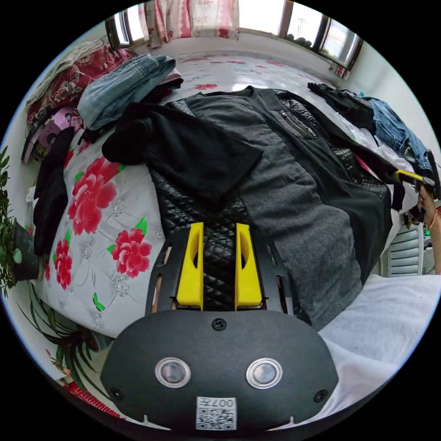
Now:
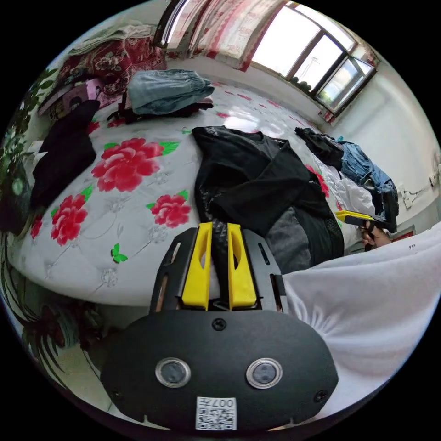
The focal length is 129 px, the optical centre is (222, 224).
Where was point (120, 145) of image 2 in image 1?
[85, 173]
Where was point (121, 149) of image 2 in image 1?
[85, 179]
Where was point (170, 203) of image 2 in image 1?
[128, 242]
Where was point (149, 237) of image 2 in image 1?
[114, 289]
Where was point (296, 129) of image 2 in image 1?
[309, 85]
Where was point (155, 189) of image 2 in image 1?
[113, 225]
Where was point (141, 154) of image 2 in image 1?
[100, 178]
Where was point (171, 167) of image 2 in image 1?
[126, 187]
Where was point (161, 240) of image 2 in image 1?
[125, 294]
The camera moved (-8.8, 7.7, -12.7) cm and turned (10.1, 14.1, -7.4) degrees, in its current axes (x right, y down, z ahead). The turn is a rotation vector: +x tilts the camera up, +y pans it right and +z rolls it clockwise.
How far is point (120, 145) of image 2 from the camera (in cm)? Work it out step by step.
Match in image 1: (85, 173)
Lens distortion: too large to triangulate
Depth ≈ 26.4 cm
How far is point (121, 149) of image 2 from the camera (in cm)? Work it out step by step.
Match in image 1: (85, 179)
Lens distortion: too large to triangulate
Depth ≈ 26.1 cm
